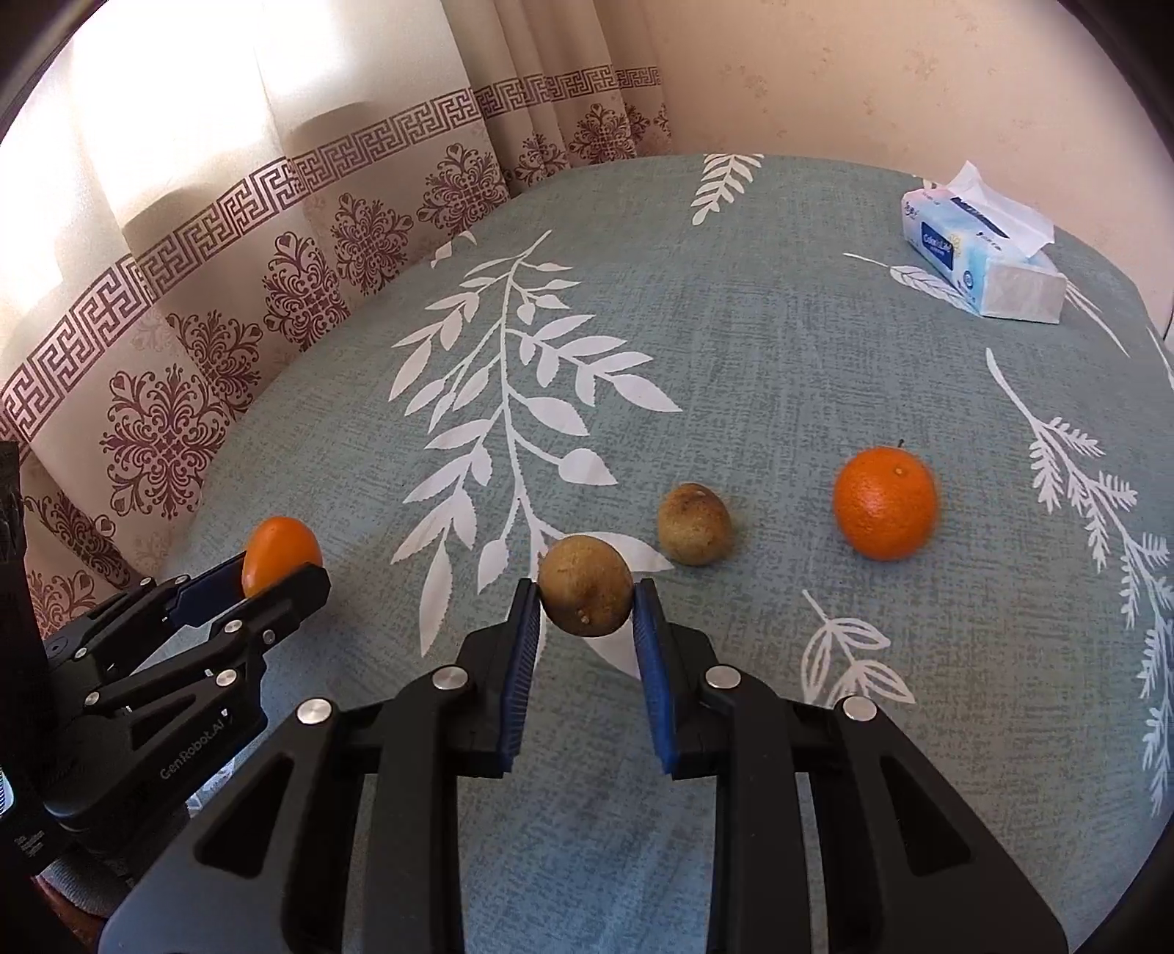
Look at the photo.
Tell me how wide the brown fruit at (585, 593) is.
I'd say 2.5 cm.
